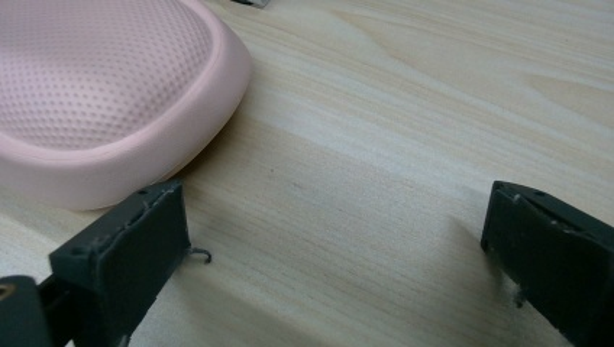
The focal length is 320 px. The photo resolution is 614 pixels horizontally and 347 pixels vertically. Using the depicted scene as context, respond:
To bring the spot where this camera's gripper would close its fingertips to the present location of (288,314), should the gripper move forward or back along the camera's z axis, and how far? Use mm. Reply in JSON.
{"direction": "back", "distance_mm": 25}

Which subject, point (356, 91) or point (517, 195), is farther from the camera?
point (356, 91)

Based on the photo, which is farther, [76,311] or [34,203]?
[34,203]

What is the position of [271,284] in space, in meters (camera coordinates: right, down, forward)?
(-0.010, 0.032, 0.091)

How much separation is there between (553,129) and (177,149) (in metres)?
0.130

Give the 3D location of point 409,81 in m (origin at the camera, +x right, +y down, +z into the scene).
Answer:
(0.041, -0.037, 0.125)

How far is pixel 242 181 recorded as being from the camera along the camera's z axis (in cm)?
10.6

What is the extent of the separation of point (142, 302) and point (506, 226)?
8.4cm

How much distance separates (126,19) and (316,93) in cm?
6.6

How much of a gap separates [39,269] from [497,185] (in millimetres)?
128

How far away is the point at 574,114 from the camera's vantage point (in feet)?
0.386

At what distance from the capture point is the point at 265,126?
0.380 feet

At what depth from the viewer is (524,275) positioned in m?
0.072

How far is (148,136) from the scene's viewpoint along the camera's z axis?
0.082 meters

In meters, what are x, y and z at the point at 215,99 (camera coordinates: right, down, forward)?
(-0.026, -0.021, 0.090)

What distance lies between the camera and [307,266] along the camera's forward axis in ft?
0.305

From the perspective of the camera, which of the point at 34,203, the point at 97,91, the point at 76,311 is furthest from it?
the point at 34,203

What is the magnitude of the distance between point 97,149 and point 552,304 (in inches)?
4.36

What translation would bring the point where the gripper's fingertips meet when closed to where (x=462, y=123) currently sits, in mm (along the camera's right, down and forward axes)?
(49, -25, 4)

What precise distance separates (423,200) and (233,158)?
6.5 cm

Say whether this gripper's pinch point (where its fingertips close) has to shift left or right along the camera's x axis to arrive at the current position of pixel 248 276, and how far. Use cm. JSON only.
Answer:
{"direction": "left", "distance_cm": 2.6}

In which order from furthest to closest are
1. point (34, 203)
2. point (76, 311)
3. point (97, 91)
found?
point (34, 203) → point (97, 91) → point (76, 311)

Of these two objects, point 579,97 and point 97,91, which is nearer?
point 97,91

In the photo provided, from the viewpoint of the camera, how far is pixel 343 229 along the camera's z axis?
0.098 meters

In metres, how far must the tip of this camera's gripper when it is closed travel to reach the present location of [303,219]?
0.018

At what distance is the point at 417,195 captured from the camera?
0.338 feet

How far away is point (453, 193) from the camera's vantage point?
0.339 ft
